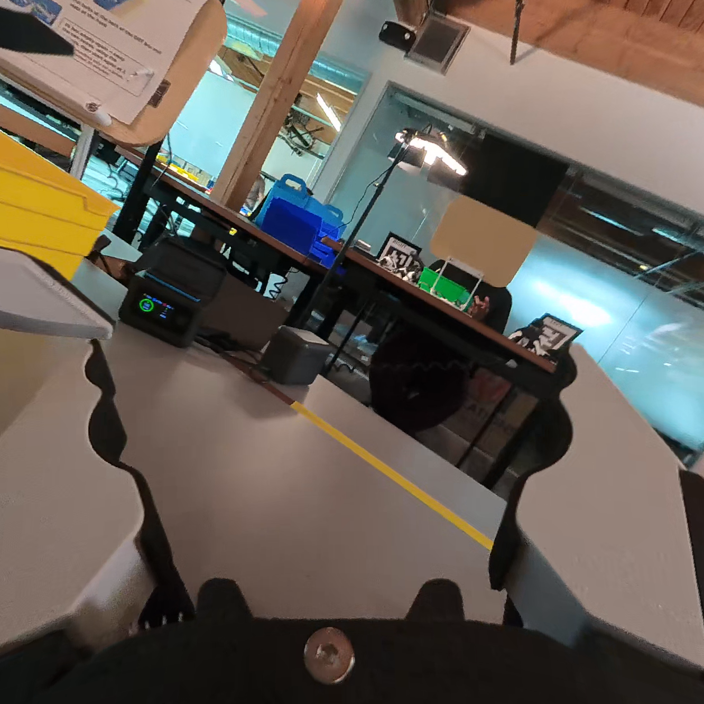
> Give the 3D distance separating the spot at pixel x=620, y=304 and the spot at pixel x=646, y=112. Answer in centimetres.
around 145.0 centimetres
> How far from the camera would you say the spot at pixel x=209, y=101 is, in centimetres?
around 441.5 centimetres
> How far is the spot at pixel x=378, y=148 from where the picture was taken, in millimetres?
around 4106 millimetres
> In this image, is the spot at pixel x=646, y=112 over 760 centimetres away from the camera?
no
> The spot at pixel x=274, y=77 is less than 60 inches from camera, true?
no
